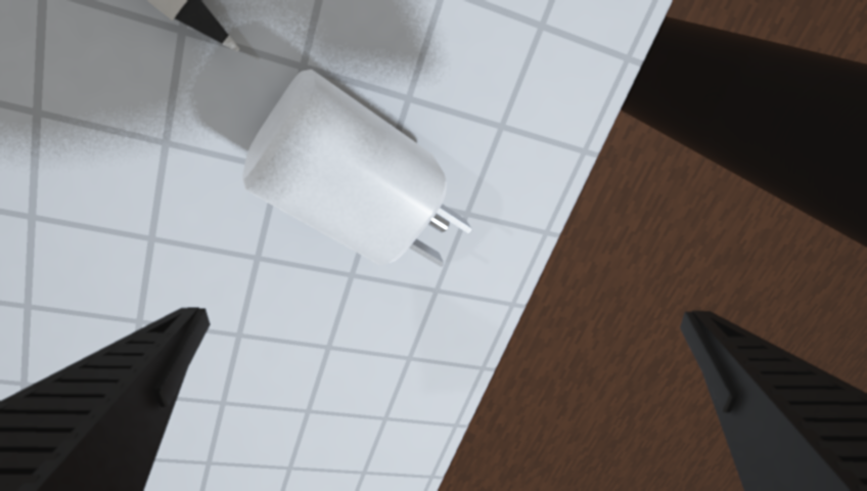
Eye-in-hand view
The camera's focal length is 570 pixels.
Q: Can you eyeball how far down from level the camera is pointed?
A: 59°
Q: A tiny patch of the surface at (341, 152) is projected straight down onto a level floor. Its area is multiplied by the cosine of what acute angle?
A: 9°
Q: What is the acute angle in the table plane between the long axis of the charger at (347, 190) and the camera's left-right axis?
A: 39°
